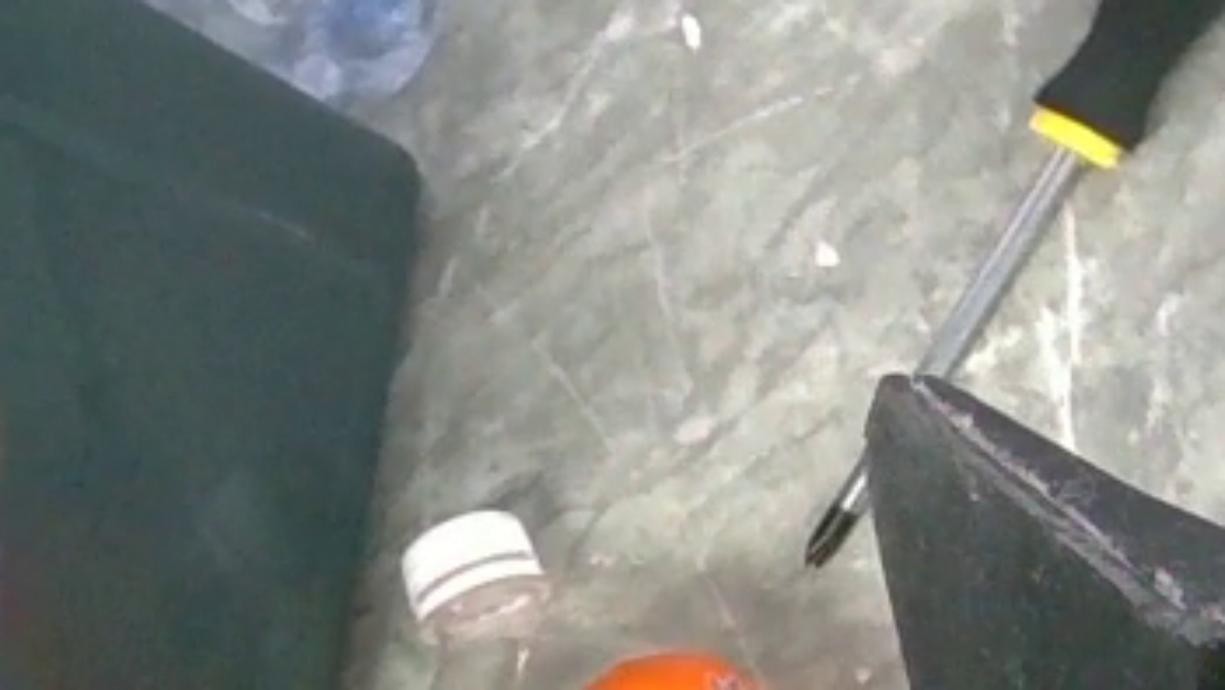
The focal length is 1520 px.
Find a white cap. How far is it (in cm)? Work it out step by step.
Location: (477, 551)
Opposite edges: (405, 580), (527, 535)
Apparent span = sqrt((527 - 405)^2 + (580 - 535)^2) = 130 px
Real span: about 2.9 cm
Distance from the camera = focal length * real span / apparent span = 1520 * 2.9 / 130 = 33.9 cm
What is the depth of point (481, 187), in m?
0.390
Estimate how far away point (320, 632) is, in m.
0.356
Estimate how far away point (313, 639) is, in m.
0.355
